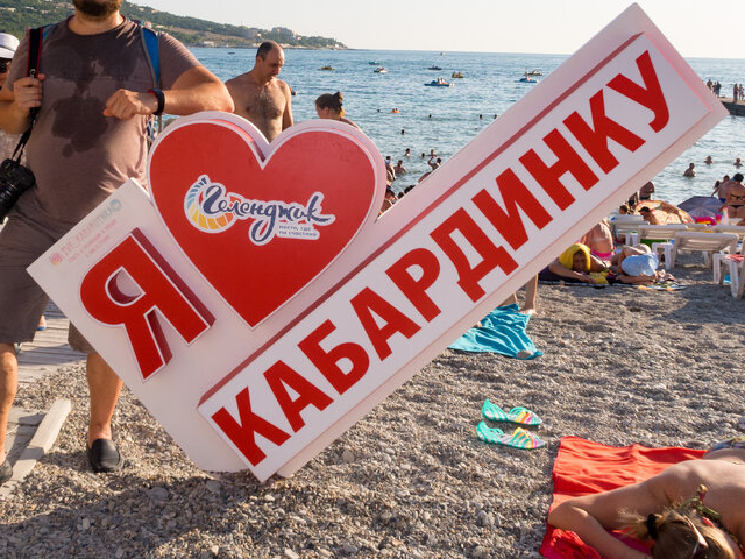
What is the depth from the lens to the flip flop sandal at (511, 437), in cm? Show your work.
Edge pixels: (476, 429), (544, 443)
Actual span across the line of sight ≈ 35.2 cm
Apparent span = √((544 − 476)² + (443 − 429)²) = 69 px
Focal length ≈ 760 px
Depth = focal length × actual span / apparent span = 760 × 35.2 / 69 = 387.7 cm
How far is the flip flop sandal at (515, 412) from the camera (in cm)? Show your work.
Edge pixels: (481, 409), (542, 422)
Actual span across the line of sight ≈ 33.7 cm
Apparent span = √((542 − 481)² + (422 − 409)²) = 62 px
Depth = focal length × actual span / apparent span = 760 × 33.7 / 62 = 413.1 cm
